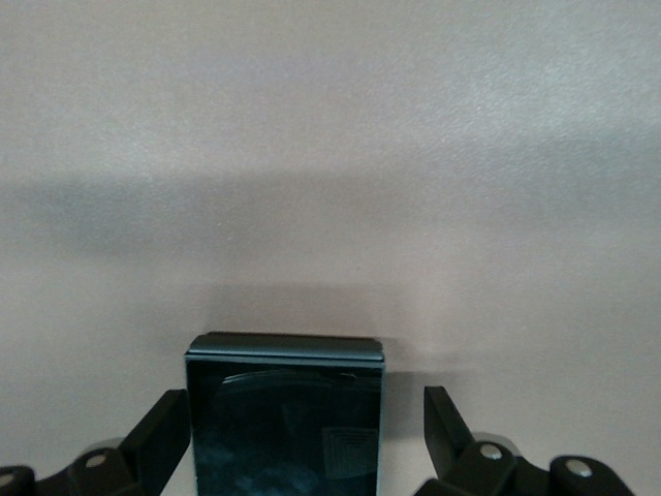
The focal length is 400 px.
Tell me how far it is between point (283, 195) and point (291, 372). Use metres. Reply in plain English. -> The distance separating point (283, 195) and point (291, 372) is roughly 0.06 meters.
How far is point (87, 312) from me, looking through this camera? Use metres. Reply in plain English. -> In this image, the depth of point (87, 312) is roughly 0.16 meters.
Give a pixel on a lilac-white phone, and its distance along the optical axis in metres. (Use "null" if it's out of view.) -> null
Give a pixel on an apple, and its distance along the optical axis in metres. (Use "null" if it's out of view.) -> null
